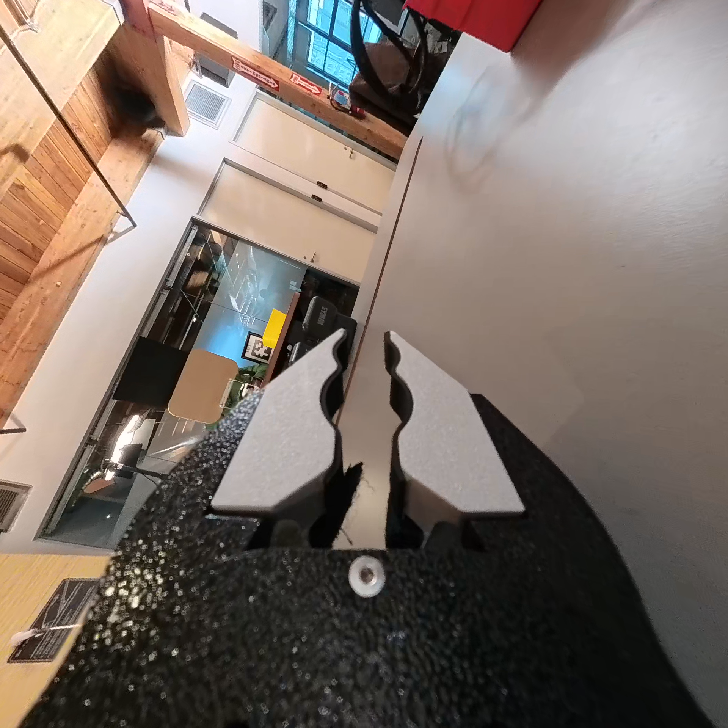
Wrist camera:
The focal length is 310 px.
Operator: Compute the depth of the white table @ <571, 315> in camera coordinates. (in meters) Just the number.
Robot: 0.122
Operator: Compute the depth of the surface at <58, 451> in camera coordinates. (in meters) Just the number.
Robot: 3.028
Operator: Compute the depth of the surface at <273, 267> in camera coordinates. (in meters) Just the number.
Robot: 4.063
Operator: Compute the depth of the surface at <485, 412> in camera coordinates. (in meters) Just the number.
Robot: 0.088
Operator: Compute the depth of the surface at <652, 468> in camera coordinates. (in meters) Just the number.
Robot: 0.081
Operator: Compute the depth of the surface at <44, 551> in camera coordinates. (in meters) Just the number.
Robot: 2.895
